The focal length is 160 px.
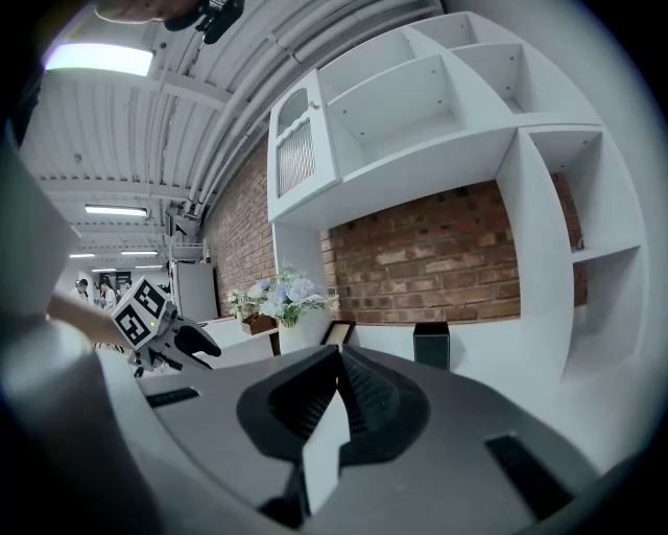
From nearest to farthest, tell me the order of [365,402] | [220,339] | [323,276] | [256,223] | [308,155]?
[365,402]
[308,155]
[323,276]
[220,339]
[256,223]

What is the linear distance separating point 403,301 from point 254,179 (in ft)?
5.082

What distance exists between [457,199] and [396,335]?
0.515m

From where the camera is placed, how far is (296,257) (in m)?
0.571

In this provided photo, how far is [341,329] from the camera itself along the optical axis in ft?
1.972

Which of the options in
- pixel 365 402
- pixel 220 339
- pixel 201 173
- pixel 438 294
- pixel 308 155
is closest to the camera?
pixel 365 402

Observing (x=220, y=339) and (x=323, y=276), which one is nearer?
(x=323, y=276)

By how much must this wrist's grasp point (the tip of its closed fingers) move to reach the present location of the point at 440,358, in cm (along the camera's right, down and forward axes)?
(25.0, 15.9, 19.4)

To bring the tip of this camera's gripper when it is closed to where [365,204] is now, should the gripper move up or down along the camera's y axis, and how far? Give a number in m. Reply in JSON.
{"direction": "up", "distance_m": 0.258}

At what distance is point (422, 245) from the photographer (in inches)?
20.25

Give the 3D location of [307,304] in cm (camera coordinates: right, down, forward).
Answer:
(-6.3, 7.6, 32.5)

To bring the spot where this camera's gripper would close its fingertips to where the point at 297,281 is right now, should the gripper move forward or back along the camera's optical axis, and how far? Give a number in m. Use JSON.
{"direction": "forward", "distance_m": 0.254}

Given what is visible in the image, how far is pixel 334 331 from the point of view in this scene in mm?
614

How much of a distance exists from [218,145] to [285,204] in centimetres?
183.2

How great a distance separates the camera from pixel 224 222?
1732 mm

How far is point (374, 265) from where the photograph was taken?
2.051 ft

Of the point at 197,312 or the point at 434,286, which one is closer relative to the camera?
the point at 434,286

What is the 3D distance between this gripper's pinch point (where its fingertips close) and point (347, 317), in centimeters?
62.9

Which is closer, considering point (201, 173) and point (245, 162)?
point (245, 162)

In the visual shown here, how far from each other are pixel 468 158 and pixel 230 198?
2219 mm

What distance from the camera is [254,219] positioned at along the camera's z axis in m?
1.216

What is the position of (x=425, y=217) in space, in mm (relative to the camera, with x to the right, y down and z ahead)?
(312, -180, 501)

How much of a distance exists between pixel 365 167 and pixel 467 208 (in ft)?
1.254

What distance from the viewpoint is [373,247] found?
2.053 feet

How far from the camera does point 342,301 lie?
0.722m

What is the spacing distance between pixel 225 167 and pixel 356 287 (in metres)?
2.015

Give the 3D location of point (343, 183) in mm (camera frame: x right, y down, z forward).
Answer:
(16, -203, 349)
